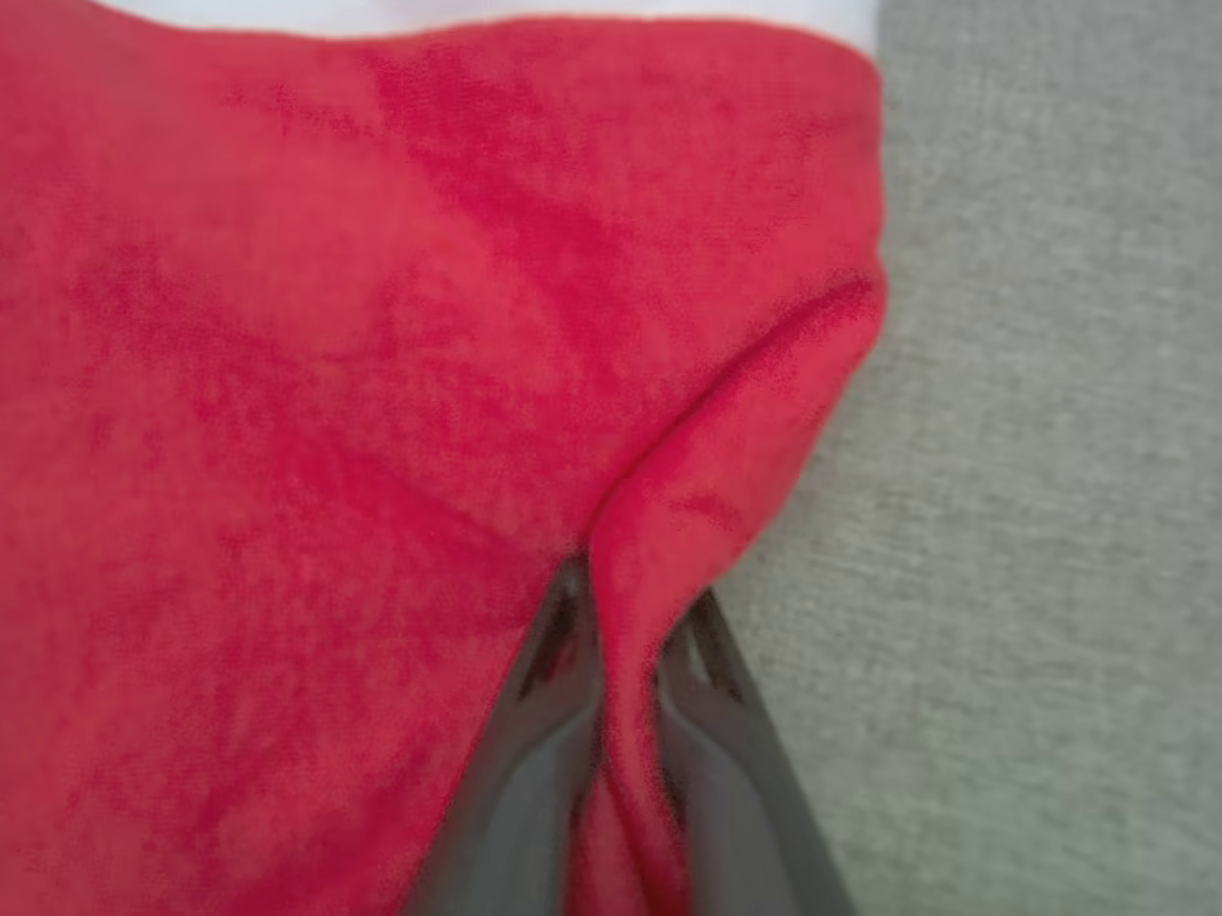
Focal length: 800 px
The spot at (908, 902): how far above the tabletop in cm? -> 0.0 centimeters.
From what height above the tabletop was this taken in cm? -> 9.9 centimeters.
